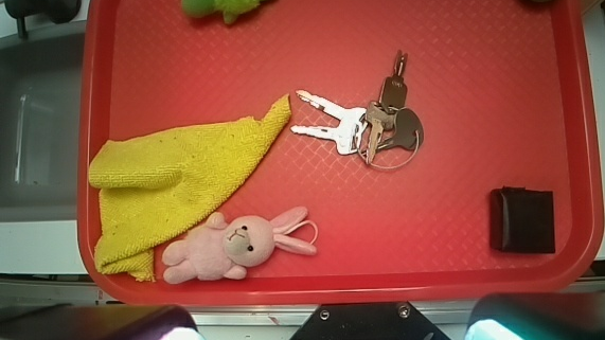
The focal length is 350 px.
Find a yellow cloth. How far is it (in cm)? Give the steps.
Position in the image: (175, 185)
Opposite edges: (143, 136), (218, 206)
Span in the image = √((218 - 143)² + (206 - 136)²) = 103 px
Physical span ≈ 9.4 cm
Depth = focal length × physical span / span in the image = 350 × 9.4 / 103 = 31.9 cm
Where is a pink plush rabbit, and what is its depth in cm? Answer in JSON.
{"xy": [235, 248], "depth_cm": 28.6}
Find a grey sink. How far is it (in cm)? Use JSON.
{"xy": [38, 132], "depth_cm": 33.7}
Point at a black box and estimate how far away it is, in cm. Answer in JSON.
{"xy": [522, 218], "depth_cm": 28.8}
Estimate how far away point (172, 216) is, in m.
0.305
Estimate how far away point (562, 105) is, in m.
0.312
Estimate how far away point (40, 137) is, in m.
0.336
